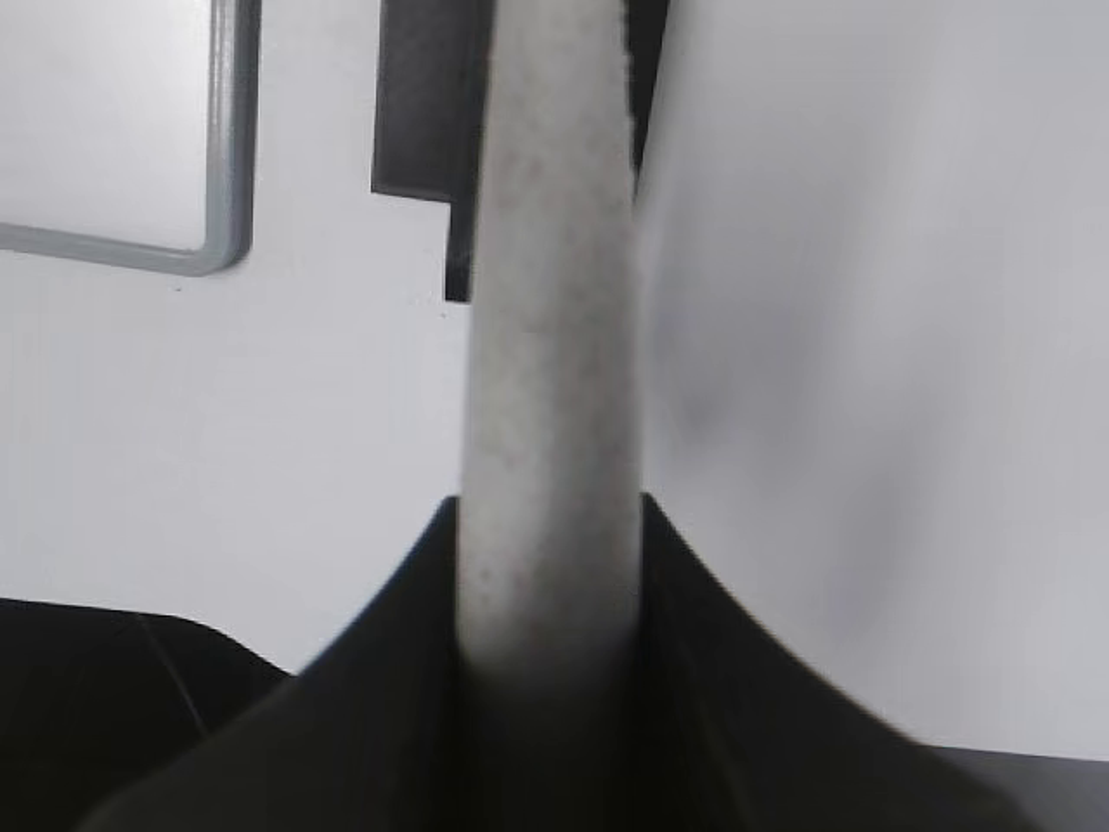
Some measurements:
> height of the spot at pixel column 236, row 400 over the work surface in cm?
Roughly 0.0 centimetres
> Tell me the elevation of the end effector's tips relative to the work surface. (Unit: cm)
Roughly 15.8 centimetres
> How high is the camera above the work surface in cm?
Roughly 26.2 centimetres
